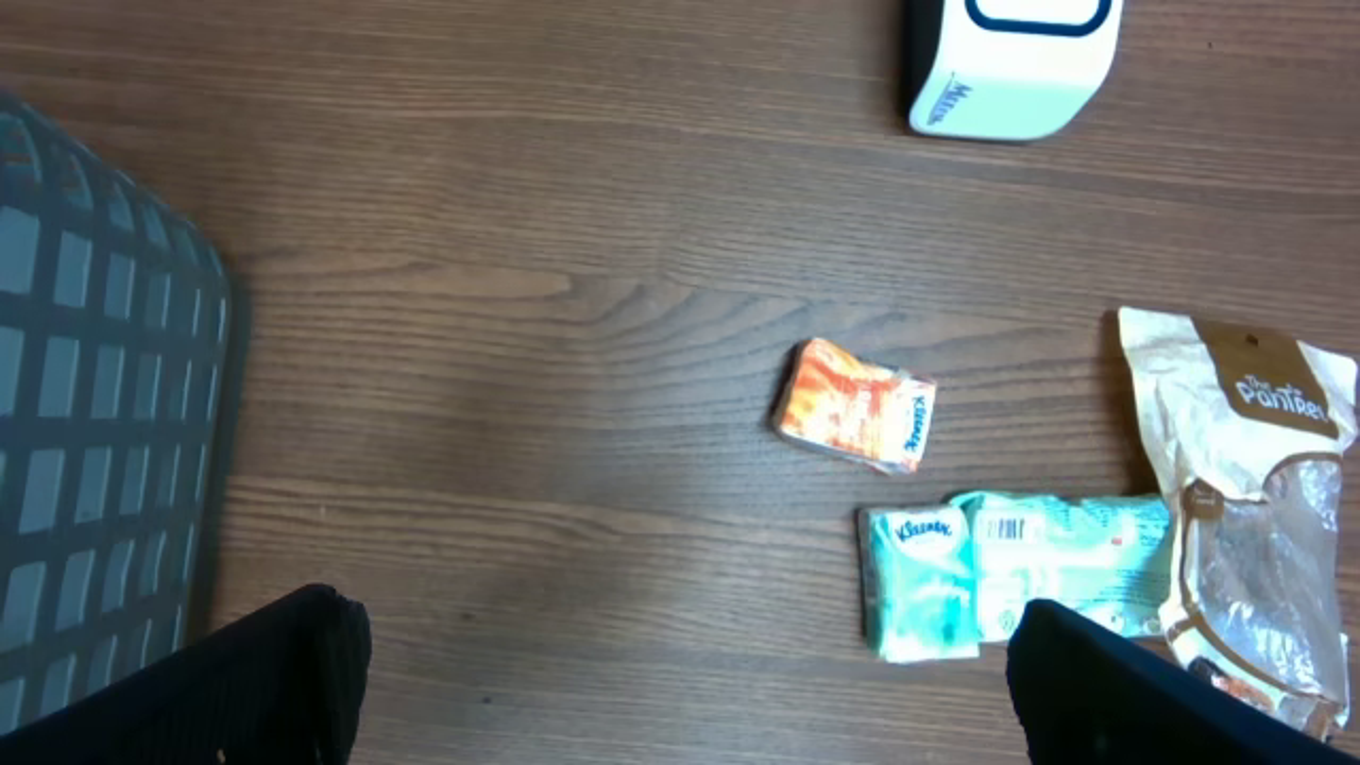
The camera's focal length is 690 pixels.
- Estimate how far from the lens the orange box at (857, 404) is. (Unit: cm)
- About 35 centimeters
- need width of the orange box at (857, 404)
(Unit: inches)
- About 2 inches
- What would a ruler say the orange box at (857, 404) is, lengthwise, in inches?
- About 3 inches
